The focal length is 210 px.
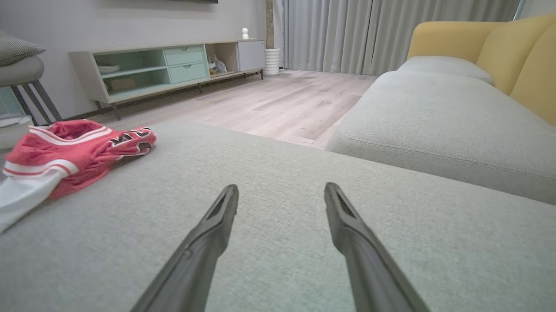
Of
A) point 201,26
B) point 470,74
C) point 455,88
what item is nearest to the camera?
point 455,88

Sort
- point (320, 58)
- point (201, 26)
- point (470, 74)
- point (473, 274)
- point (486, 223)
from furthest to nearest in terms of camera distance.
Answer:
1. point (320, 58)
2. point (201, 26)
3. point (470, 74)
4. point (486, 223)
5. point (473, 274)

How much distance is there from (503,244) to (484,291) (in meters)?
0.071

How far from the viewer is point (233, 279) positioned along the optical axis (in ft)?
0.550

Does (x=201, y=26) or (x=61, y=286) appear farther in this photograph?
(x=201, y=26)

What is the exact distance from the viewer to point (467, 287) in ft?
0.505

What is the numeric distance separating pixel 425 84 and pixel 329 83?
204.3cm

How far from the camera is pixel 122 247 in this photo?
7.76 inches

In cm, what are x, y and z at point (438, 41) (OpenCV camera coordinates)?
(158.0, -130.7, 203.9)

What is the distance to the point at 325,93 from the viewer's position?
226.9cm

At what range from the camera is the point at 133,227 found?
0.216 metres

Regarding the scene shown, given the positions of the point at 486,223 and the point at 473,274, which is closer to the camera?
the point at 473,274

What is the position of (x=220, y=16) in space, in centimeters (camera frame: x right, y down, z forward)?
(-69.3, -189.6, 253.7)

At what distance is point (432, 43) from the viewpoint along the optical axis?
2072 millimetres

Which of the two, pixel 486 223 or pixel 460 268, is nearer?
pixel 460 268

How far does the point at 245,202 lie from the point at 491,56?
2198 mm

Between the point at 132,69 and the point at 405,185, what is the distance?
2.231 m

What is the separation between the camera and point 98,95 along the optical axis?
5.232ft

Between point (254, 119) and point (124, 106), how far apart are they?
1.353 metres

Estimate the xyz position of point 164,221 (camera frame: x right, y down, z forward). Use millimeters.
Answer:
(-119, 50, 222)

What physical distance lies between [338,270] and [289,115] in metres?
1.600

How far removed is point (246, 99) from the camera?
82.41 inches

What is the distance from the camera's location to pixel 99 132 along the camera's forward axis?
34.5 cm
